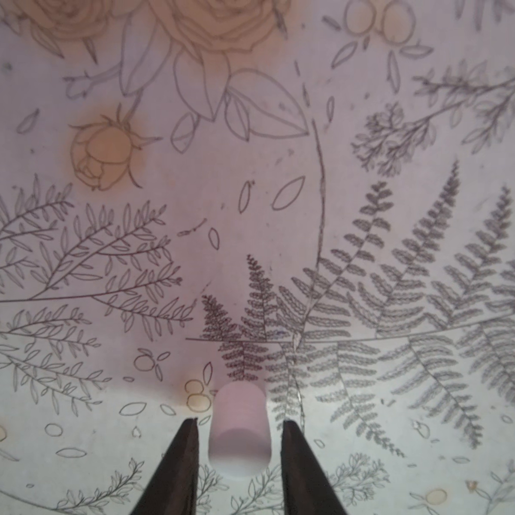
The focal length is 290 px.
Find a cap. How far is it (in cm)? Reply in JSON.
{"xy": [238, 439], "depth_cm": 8.6}
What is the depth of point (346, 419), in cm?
10.7
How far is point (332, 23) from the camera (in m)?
0.075
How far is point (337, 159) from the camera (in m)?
0.084
